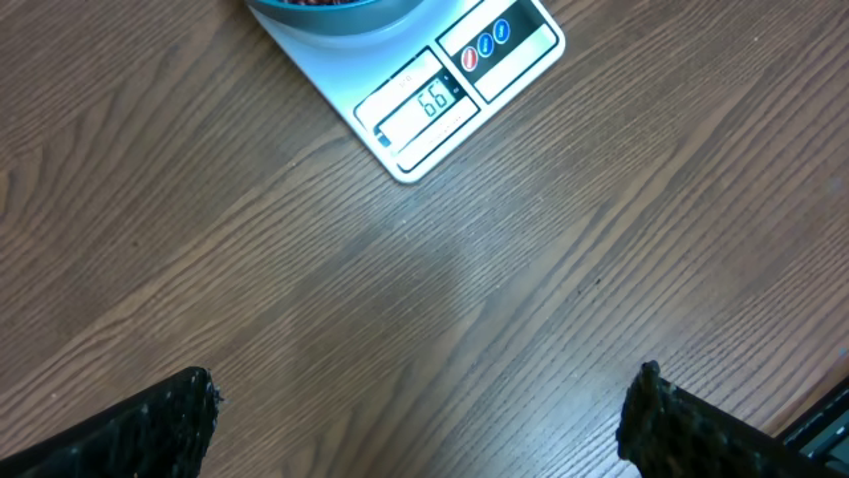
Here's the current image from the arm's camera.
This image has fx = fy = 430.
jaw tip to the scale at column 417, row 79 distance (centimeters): 23.7
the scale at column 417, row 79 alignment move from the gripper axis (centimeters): left by 0.6, up by 4.2
